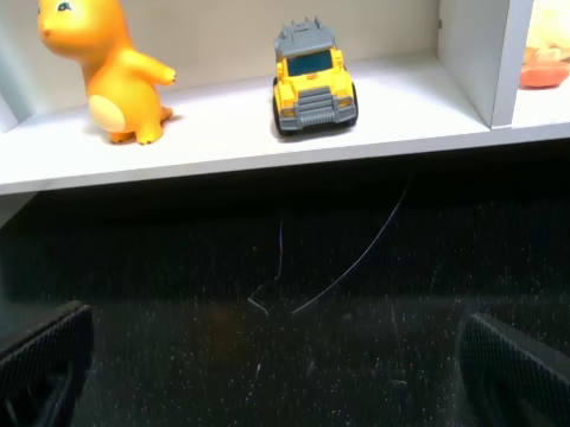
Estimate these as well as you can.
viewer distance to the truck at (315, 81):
28 cm
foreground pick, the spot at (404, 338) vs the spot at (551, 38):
The spot at (404, 338)
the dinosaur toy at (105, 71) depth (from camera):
31 cm
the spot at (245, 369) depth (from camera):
25 cm
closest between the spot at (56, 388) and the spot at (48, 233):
The spot at (56, 388)
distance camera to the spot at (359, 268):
31 cm
